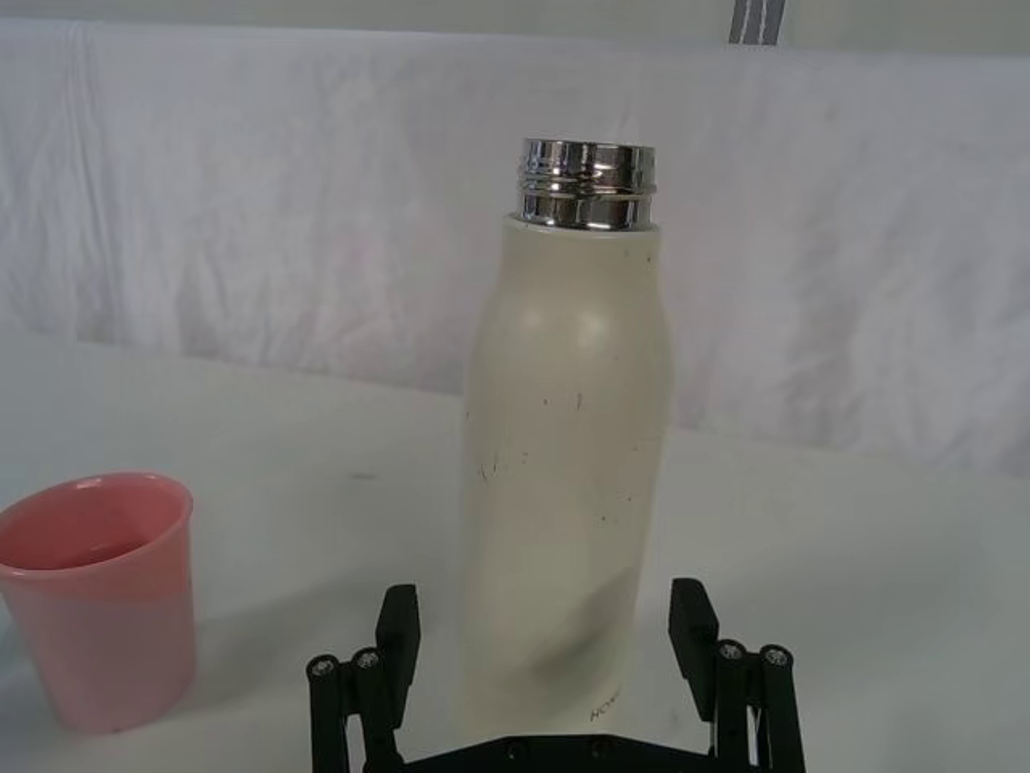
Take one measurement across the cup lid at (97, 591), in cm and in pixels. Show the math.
True span ~ 10.0 cm
Edge pixels: (95, 478), (100, 734)
Span in the image = sqrt((100 - 95)**2 + (734 - 478)**2) = 256 px
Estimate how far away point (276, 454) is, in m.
0.469
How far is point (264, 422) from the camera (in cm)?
52.0
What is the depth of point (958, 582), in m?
0.373
